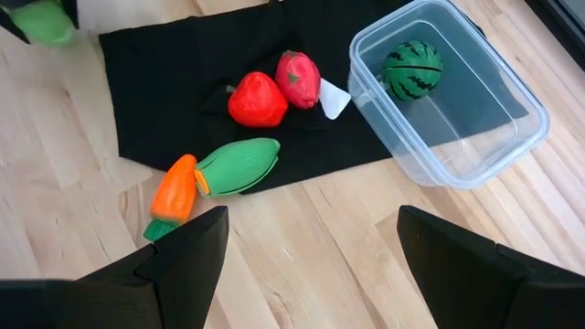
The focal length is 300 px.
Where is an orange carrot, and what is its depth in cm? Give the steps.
Position in the image: (174, 191)
Edge pixels: (168, 219), (187, 154)
Size in the image = √((187 − 168)² + (219 − 154)²) = 68 px
Actual size ≈ 6.7 cm
Depth = focal length × actual size / size in the image = 300 × 6.7 / 68 = 29.6 cm
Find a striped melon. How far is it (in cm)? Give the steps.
Position in the image: (412, 69)
Edge pixels: (391, 51), (433, 88)
Size in the image = √((433 − 391)² + (88 − 51)²) = 56 px
Actual size ≈ 5.8 cm
Depth = focal length × actual size / size in the image = 300 × 5.8 / 56 = 31.1 cm
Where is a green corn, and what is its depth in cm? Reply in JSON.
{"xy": [236, 164], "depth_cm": 28.1}
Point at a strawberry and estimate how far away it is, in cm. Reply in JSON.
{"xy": [299, 78], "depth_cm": 30.4}
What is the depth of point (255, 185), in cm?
32.1
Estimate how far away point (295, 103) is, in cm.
31.5
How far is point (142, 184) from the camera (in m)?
0.320
